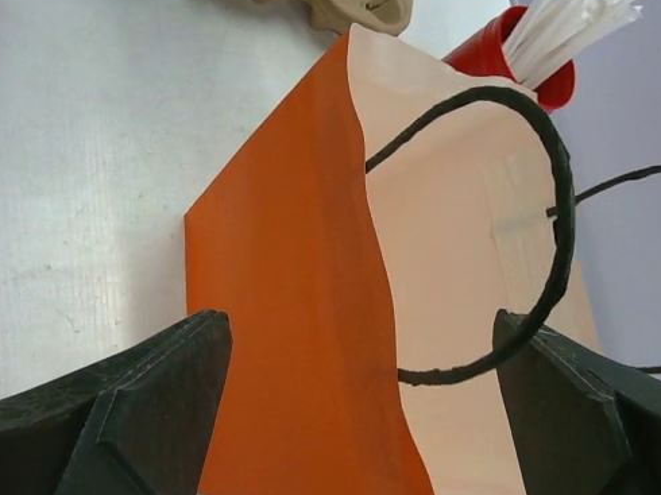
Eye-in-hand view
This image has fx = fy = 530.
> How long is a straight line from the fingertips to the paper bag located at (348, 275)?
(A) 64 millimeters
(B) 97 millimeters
(A) 64 millimeters
